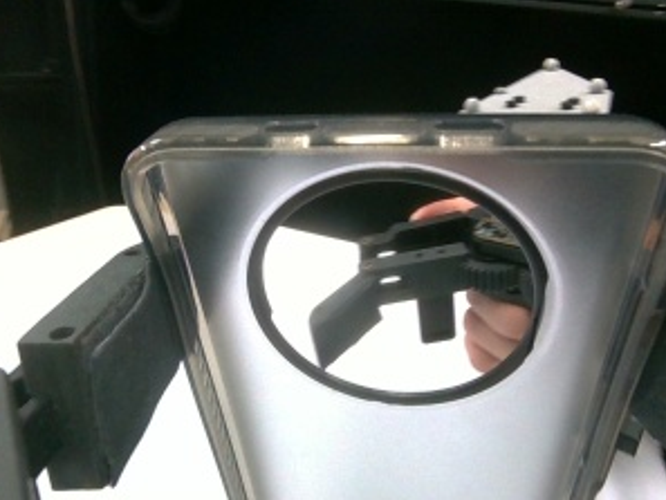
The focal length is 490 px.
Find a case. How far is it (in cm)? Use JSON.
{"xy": [588, 182], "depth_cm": 6.4}
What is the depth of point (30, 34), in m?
1.212
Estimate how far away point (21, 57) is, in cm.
120.6
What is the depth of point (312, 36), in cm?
125.9
